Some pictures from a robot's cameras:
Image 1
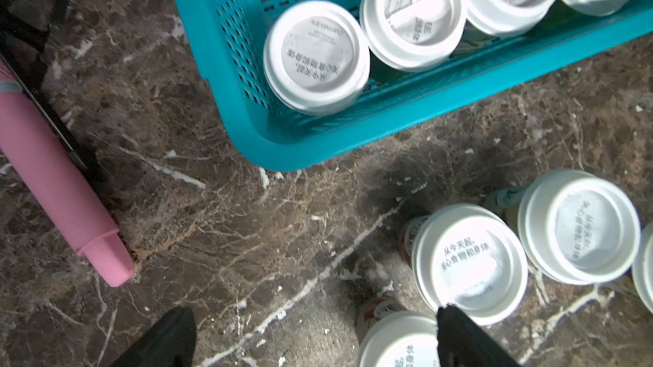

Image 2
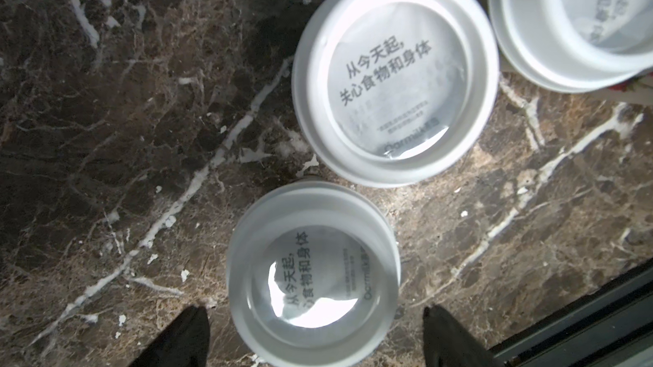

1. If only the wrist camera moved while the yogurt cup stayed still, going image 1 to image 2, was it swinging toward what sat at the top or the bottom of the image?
the top
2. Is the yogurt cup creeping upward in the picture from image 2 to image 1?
yes
